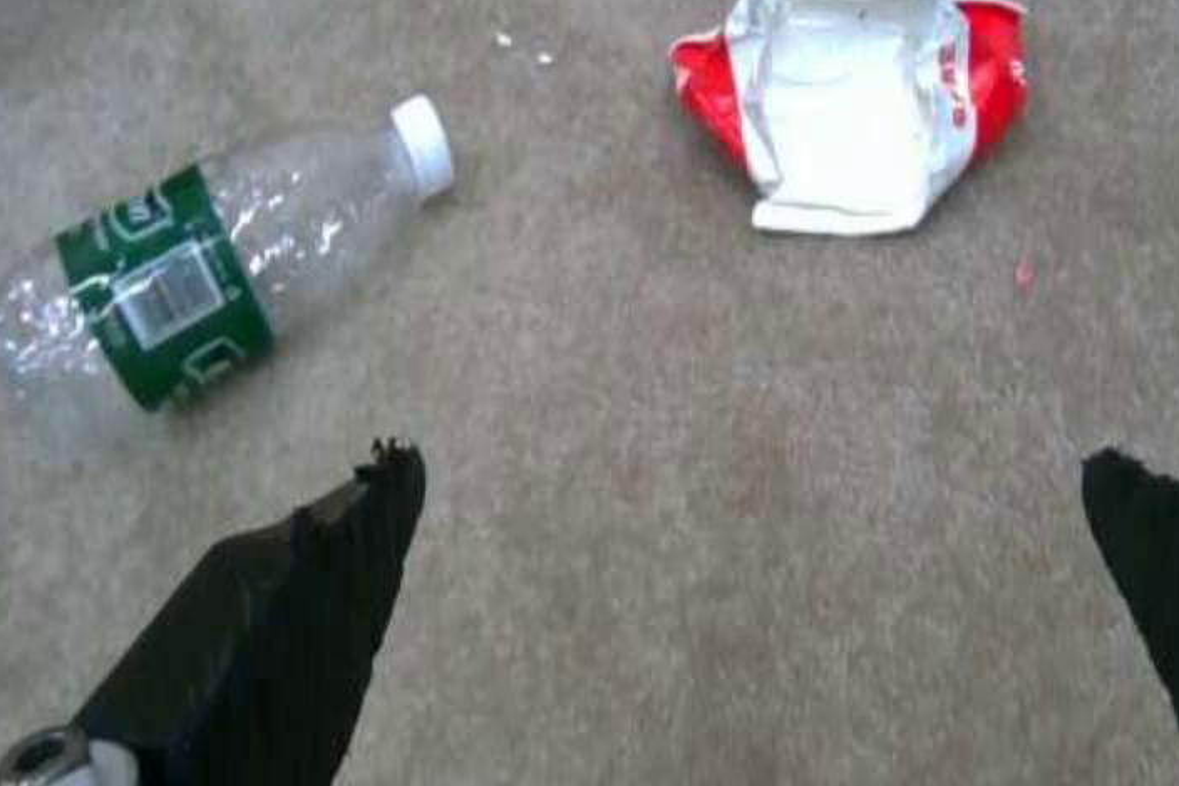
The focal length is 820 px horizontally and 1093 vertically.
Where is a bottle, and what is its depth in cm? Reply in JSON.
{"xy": [208, 277], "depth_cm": 32.0}
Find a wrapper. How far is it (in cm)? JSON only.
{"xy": [851, 94], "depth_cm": 34.7}
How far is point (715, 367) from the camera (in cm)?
33.5
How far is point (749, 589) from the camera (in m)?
0.293
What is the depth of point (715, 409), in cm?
32.6
